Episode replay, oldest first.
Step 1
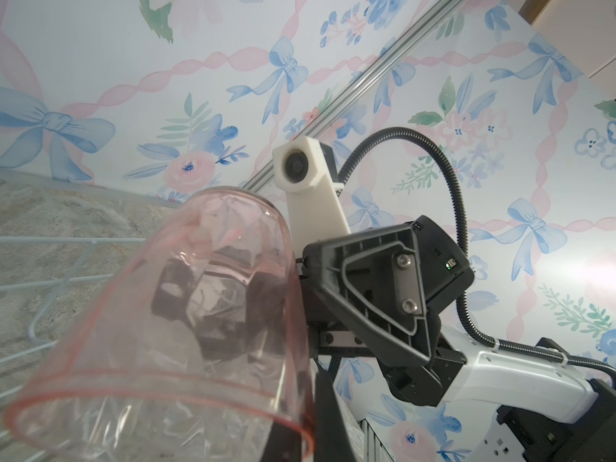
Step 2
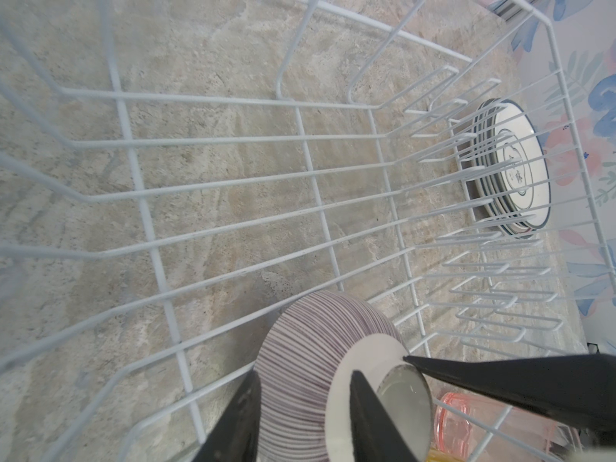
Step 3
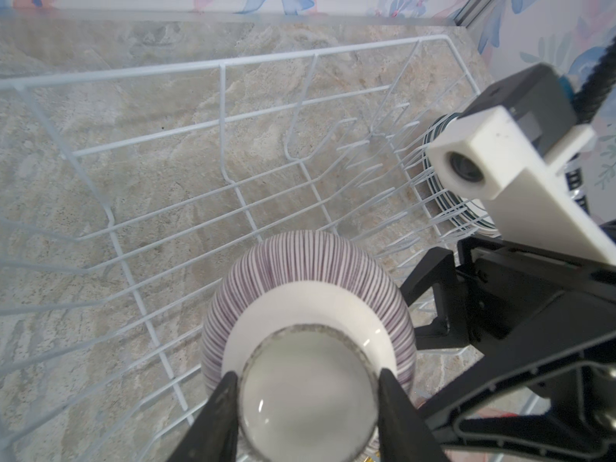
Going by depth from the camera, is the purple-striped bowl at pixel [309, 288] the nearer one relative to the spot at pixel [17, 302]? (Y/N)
Y
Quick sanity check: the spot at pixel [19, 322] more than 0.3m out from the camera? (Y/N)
N
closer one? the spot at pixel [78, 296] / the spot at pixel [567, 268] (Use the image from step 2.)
the spot at pixel [78, 296]
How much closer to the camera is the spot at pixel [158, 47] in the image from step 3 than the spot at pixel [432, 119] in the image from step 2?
0.050m
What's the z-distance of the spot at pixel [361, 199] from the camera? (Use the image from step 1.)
0.778m
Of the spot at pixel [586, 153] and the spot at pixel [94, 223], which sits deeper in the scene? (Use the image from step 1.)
the spot at pixel [586, 153]
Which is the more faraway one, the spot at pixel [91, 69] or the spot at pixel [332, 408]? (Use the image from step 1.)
the spot at pixel [91, 69]
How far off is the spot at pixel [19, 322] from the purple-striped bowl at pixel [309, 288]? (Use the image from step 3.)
0.240m
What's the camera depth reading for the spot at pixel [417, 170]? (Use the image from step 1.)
0.730m
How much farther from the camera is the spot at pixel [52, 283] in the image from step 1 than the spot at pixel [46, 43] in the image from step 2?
0.147m
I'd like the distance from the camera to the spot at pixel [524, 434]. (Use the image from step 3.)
0.107m
